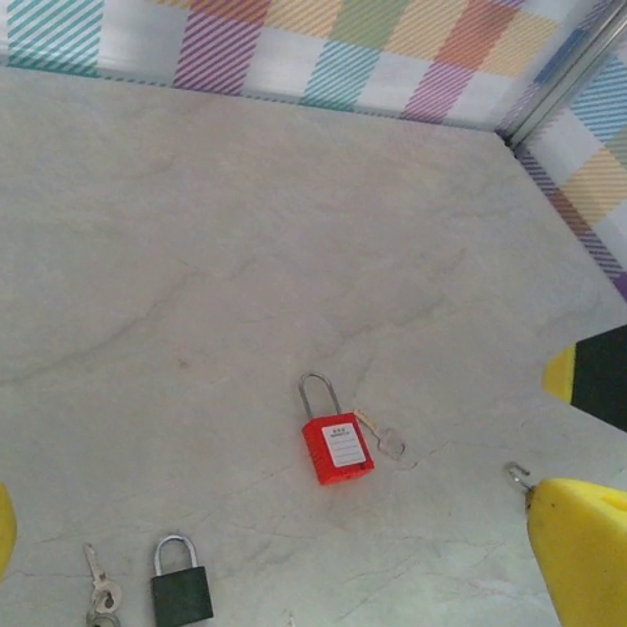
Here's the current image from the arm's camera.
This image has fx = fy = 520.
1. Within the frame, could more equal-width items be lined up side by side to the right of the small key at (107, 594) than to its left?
Yes
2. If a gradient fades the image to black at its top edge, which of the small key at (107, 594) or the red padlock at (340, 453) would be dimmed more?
The red padlock
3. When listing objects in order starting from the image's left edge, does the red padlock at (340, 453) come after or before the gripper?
After
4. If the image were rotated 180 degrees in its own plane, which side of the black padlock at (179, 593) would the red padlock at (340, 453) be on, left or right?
Left
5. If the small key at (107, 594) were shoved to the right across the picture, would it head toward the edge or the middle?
The middle
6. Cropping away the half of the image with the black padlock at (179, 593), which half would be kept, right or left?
Right
